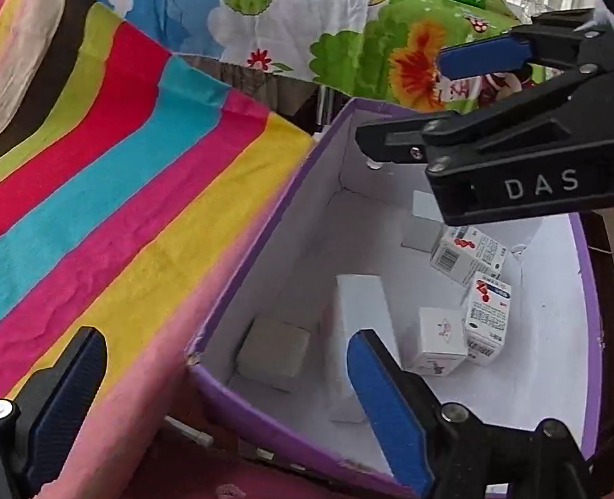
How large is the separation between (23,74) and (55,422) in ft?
1.337

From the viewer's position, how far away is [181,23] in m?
0.463

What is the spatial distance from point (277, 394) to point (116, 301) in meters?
0.129

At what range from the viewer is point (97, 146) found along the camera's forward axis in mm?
286

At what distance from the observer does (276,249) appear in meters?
0.268

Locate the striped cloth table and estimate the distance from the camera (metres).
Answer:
(13, 185), 0.246 metres

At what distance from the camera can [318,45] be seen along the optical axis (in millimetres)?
433

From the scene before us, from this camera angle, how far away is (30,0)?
0.921 ft

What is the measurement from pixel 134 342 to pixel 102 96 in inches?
10.07

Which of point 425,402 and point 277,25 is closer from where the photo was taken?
point 425,402

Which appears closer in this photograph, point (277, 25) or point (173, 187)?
point (173, 187)

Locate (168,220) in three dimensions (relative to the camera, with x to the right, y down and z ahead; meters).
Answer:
(-0.090, -0.019, 0.242)

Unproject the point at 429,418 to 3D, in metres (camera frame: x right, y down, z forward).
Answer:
(0.029, 0.037, 0.077)

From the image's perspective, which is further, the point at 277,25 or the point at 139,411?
the point at 277,25

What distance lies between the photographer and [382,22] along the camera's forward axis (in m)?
0.388

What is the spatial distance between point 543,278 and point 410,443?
0.340 metres

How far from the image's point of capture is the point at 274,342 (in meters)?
0.258

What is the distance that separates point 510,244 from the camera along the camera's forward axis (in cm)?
40.5

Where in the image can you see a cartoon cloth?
(294, 9)
